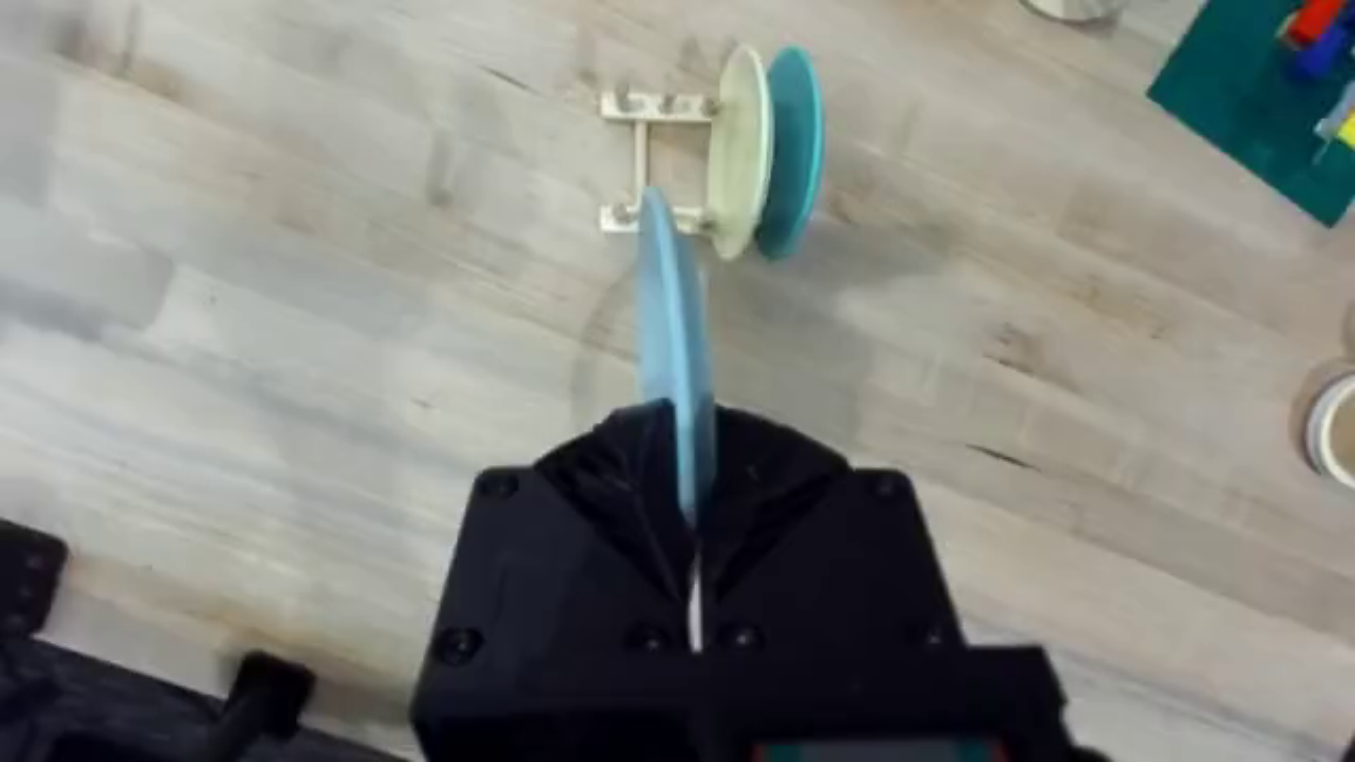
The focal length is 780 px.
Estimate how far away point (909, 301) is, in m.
0.511
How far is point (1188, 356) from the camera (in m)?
0.527
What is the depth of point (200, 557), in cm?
50.5
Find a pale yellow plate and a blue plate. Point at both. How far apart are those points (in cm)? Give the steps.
Pale yellow plate: at (742, 130), depth ≈ 42.4 cm
Blue plate: at (792, 81), depth ≈ 40.2 cm
Gap in the image plane ≈ 3.1 cm
Depth gap = 42.4 − 40.2 = 2.2 cm
Distance = √(gap in the image plane² + depth gap²) = √(3.1² + 2.2²) = 3.8 cm
